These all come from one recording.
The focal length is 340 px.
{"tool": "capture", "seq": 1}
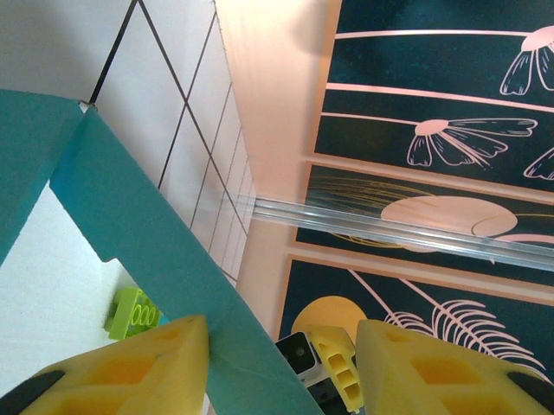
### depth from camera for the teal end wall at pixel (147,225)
Around 9.9 cm.

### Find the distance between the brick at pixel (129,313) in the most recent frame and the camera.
Around 21.7 cm.

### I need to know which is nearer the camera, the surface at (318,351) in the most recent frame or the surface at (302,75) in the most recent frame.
The surface at (318,351) in the most recent frame.

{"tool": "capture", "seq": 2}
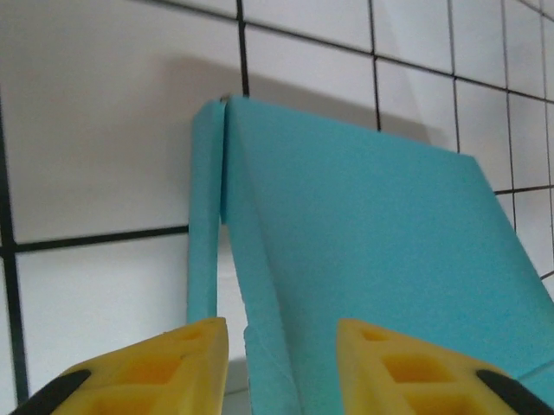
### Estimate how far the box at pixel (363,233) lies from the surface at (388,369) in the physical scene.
Around 7.6 cm.

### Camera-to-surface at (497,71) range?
Around 32.7 cm.

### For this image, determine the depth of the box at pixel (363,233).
Around 14.0 cm.

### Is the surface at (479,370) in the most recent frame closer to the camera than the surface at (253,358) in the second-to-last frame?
Yes.

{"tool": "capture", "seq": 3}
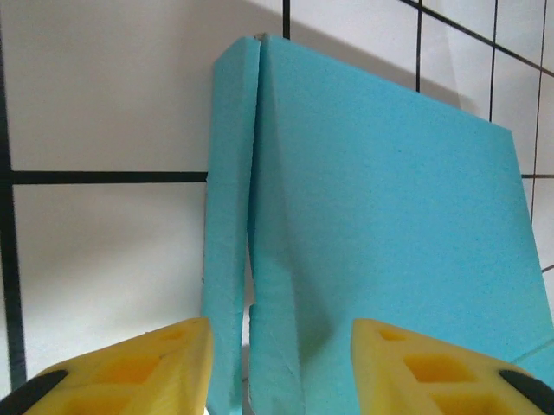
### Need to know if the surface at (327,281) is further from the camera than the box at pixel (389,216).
No.

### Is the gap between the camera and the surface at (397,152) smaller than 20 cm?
Yes.

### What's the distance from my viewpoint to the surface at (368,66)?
Around 17.9 cm.

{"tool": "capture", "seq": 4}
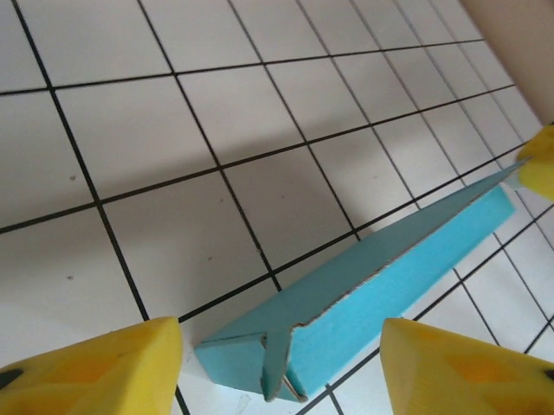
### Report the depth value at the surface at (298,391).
Around 13.1 cm.

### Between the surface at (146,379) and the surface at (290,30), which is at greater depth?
The surface at (290,30).

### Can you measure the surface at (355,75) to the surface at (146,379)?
Around 42.3 cm.

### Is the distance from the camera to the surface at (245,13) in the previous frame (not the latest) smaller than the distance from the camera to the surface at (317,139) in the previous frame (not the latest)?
No.

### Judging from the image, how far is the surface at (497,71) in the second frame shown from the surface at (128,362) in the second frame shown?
Around 39.2 cm.

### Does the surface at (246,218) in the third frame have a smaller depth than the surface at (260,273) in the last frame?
Yes.

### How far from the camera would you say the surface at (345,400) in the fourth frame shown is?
Around 26.7 cm.

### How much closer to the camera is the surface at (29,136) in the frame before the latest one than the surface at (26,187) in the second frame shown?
2.3 cm.

